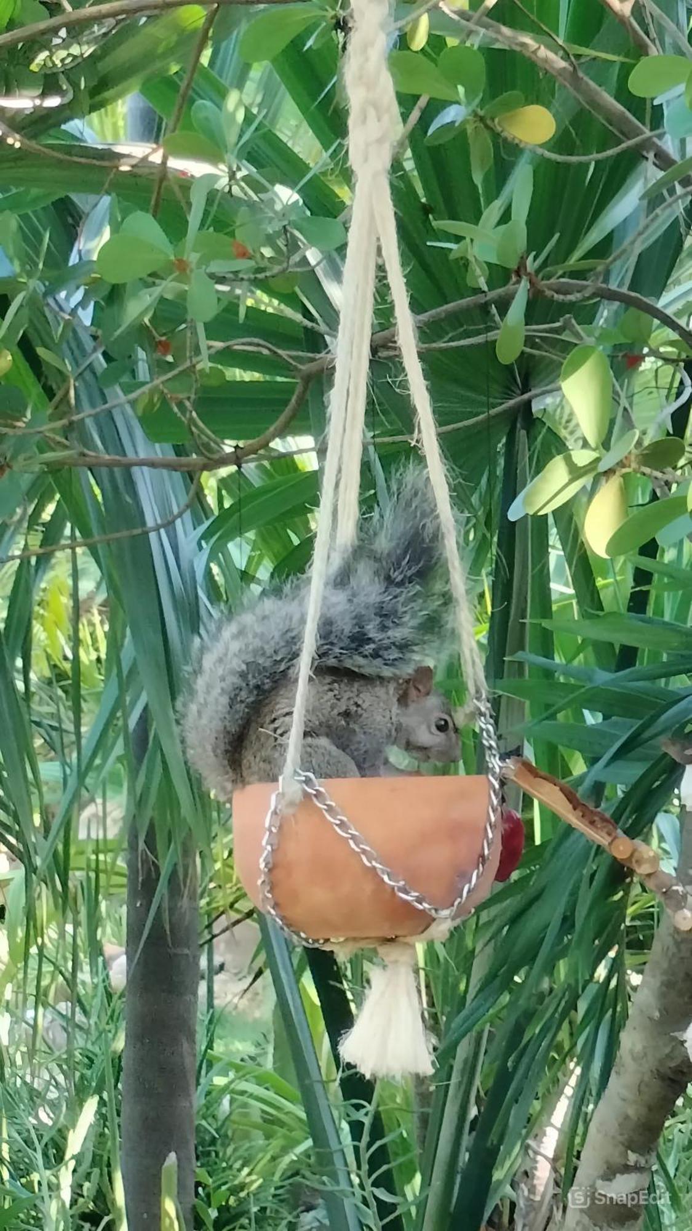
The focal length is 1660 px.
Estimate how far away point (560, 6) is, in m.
1.52
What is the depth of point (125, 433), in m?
1.67
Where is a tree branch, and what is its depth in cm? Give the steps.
Pixel: (571, 82)
Edges: (456, 8), (675, 159)
Size in the image = √((675 − 456)² + (159 − 8)²) = 266 px
Actual size ≈ 19.5 cm
Distance from the camera = focal length × actual size / size in the image = 1660 × 19.5 / 266 = 121.7 cm
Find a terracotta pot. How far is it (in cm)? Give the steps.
Pixel: (398, 838)
Edges: (238, 868), (499, 838)
Size in the image = √((499 − 238)² + (868 − 838)²) = 263 px
Actual size ≈ 17.5 cm
Distance from the camera = focal length × actual size / size in the image = 1660 × 17.5 / 263 = 110.5 cm
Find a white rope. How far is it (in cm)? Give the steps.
Pixel: (429, 438)
Edges: (384, 176), (480, 697)
Size in the image = √((480 − 384)² + (697 − 176)²) = 530 px
Actual size ≈ 33.4 cm
Distance from the camera = focal length × actual size / size in the image = 1660 × 33.4 / 530 = 104.6 cm
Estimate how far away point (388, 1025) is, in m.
1.15
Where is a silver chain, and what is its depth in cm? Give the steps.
Pixel: (365, 846)
Edges: (259, 885), (500, 789)
Size in the image = √((500 − 259)² + (885 − 789)²) = 259 px
Actual size ≈ 17.3 cm
Distance from the camera = focal length × actual size / size in the image = 1660 × 17.3 / 259 = 110.9 cm
